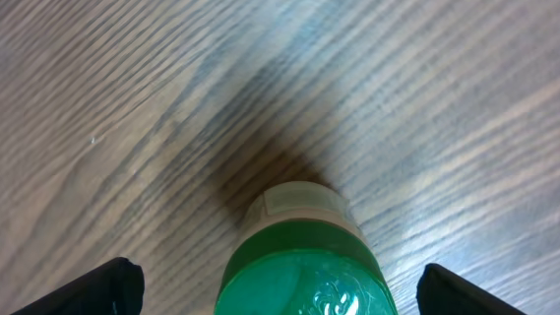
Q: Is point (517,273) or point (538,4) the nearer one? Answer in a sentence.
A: Point (538,4) is closest.
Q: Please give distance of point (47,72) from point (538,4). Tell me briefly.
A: Best guess: 0.264m.
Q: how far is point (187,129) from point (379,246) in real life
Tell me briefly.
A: Close to 0.133m.
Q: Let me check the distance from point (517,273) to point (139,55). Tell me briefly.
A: Straight line: 0.255m.
